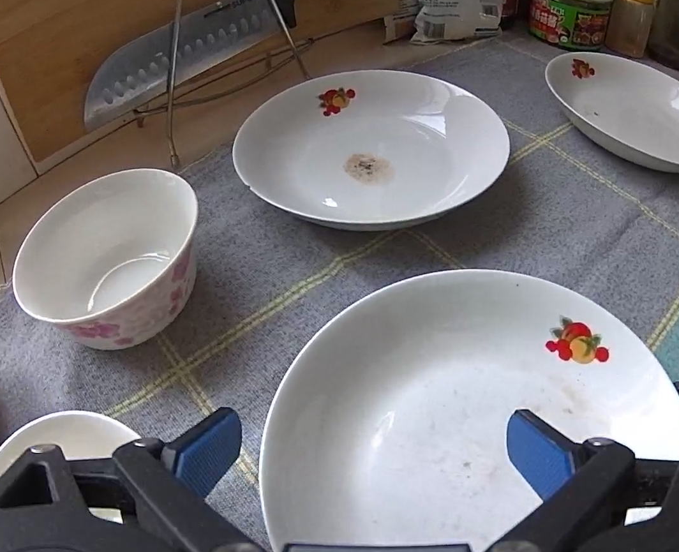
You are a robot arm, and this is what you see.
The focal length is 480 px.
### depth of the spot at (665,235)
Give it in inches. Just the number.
10.4

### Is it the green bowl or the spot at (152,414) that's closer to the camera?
No green bowl visible

